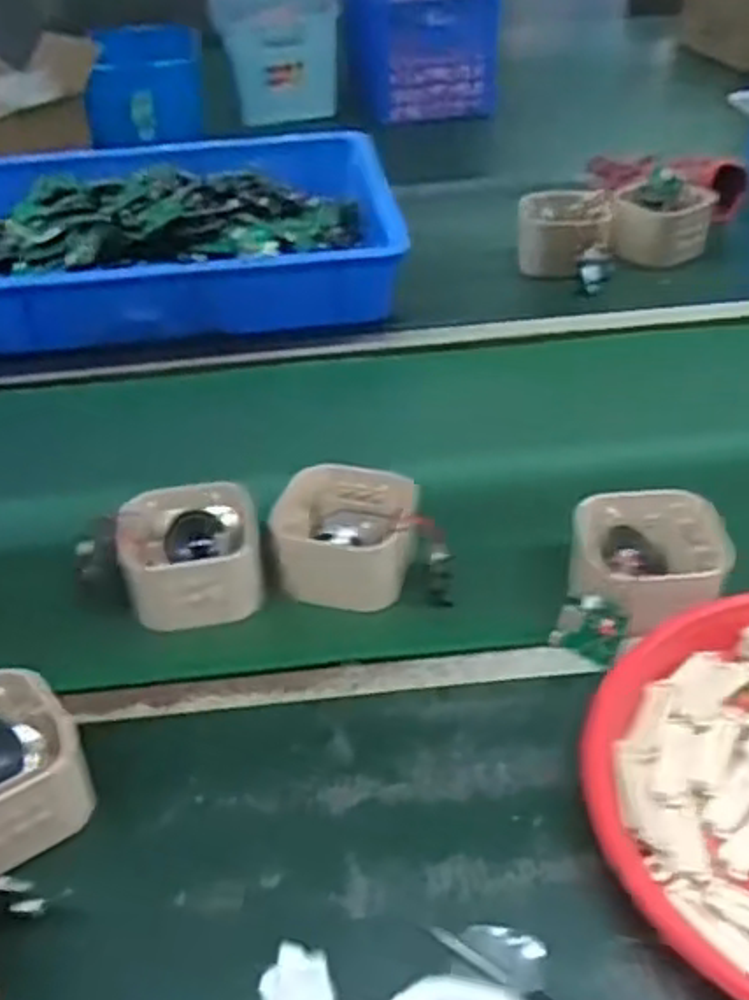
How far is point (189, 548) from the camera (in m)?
0.66
